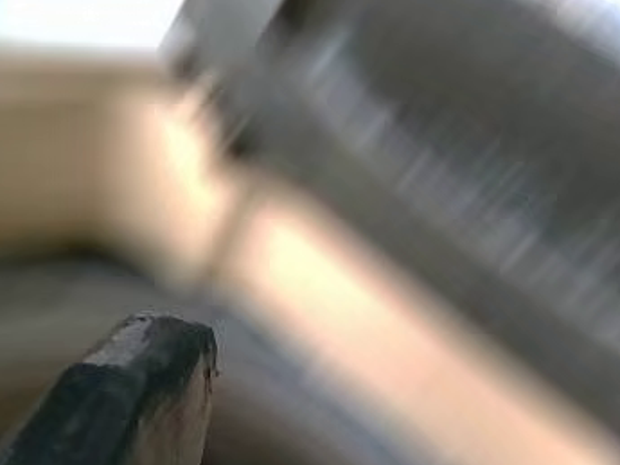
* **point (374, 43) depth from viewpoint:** 378 mm.
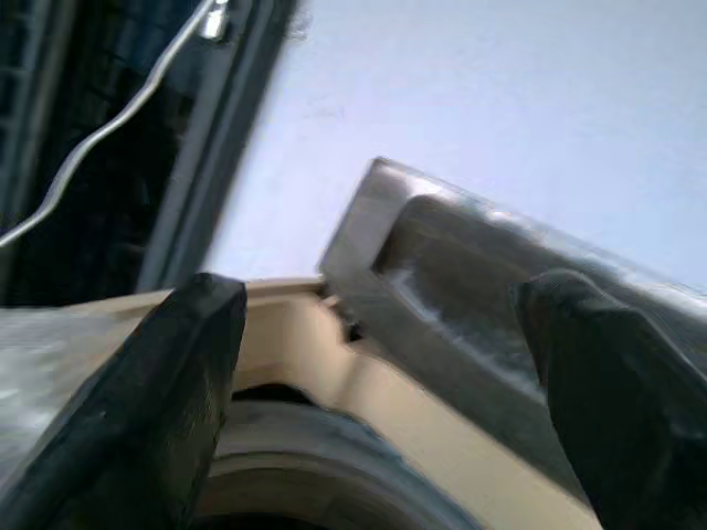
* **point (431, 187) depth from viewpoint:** 419 mm.
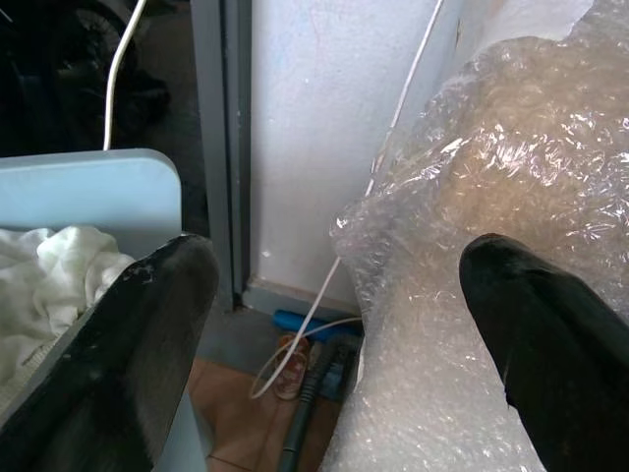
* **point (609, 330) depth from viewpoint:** 62 mm.
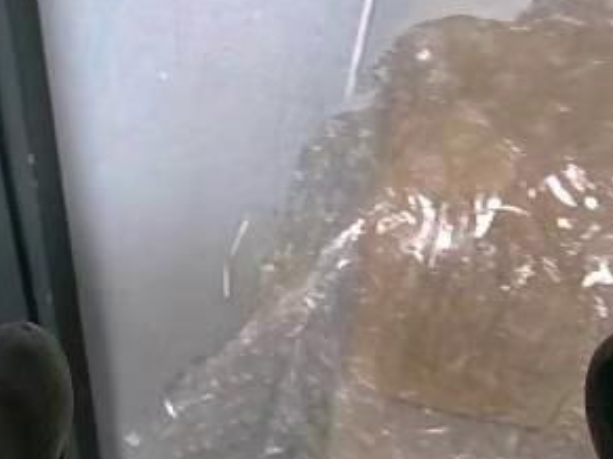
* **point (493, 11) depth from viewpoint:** 169 mm.
